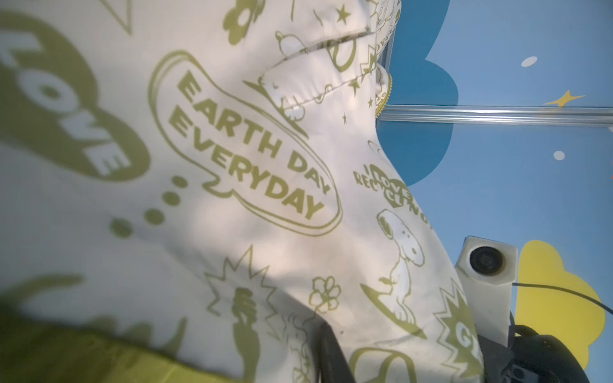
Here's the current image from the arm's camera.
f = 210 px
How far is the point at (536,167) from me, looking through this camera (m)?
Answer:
0.588
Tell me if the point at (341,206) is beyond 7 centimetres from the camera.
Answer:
Yes
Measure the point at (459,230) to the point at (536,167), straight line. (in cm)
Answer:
25.8
